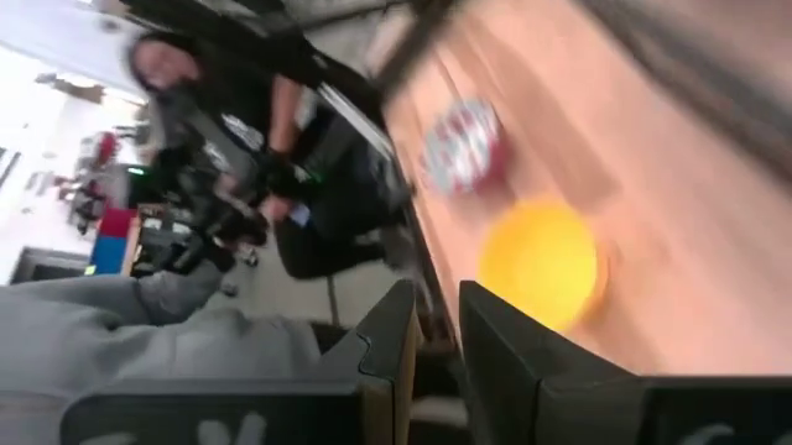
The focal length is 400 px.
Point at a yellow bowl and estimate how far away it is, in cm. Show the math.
Location: (540, 265)
Endpoints: (495, 226), (599, 294)
Span in the image = sqrt((599 - 495)^2 + (294 - 226)^2) = 124 px
Real span: about 10.5 cm
Depth = focal length * real span / span in the image = 400 * 10.5 / 124 = 33.9 cm
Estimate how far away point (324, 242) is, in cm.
141.5
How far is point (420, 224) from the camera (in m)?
0.551
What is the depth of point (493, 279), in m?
0.378
